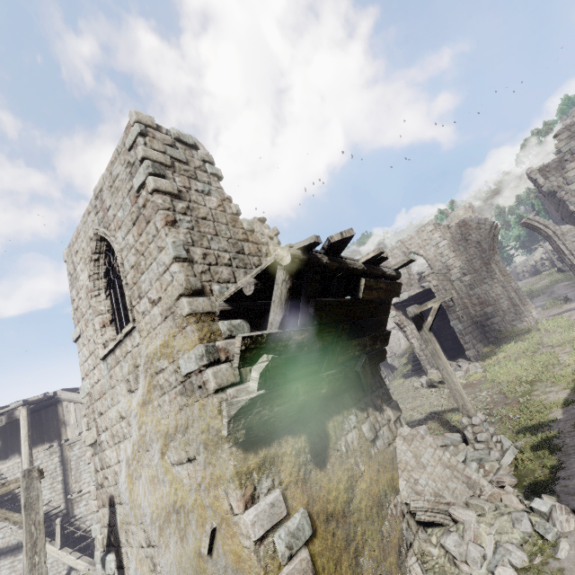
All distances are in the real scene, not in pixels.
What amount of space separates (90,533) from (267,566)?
17852 mm

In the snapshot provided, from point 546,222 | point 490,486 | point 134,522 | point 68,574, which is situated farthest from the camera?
point 546,222

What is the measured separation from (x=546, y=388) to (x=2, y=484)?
1567 centimetres

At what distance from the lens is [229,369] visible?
4.94 m

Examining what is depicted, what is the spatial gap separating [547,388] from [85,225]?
16.6 meters

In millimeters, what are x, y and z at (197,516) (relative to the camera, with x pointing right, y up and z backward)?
(-1465, -3709, -4664)

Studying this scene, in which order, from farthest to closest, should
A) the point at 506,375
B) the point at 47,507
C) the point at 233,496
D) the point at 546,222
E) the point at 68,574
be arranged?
the point at 546,222, the point at 47,507, the point at 68,574, the point at 506,375, the point at 233,496

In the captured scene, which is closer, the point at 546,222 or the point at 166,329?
the point at 166,329

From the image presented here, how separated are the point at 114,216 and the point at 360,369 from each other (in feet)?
23.4

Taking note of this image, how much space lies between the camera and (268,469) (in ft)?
15.0

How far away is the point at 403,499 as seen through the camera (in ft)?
21.3

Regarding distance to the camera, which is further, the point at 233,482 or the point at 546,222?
the point at 546,222

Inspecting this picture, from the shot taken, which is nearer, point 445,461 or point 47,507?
point 445,461

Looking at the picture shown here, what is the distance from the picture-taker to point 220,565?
4.27 metres

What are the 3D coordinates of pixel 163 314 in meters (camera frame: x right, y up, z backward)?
(-2.38, -0.53, -5.53)

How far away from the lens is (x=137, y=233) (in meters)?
6.36

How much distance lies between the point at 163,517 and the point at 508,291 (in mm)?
24924

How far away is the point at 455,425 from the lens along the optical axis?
1132 centimetres

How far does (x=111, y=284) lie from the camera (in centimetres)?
769

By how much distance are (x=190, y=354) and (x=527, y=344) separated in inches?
761

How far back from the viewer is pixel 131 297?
6449mm

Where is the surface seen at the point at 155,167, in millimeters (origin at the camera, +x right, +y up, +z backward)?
(-2824, 2573, -6168)

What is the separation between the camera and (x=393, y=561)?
17.9 ft
